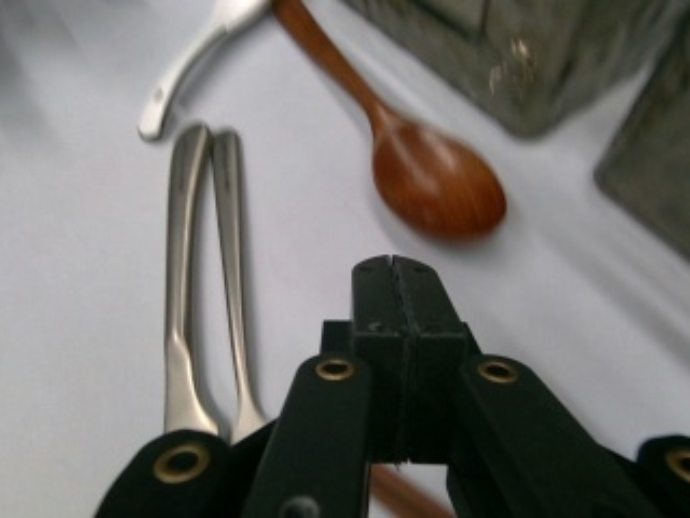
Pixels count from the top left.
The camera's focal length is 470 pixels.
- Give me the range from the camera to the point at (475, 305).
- 166 millimeters
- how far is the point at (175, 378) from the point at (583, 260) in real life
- 151 millimeters
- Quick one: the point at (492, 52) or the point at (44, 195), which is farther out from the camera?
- the point at (44, 195)
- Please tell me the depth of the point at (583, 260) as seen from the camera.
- 169 millimeters
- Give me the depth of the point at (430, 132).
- 184 millimeters
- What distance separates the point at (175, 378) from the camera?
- 163 millimeters
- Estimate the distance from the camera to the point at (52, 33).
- 275 millimeters
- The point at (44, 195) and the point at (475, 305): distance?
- 198 millimeters
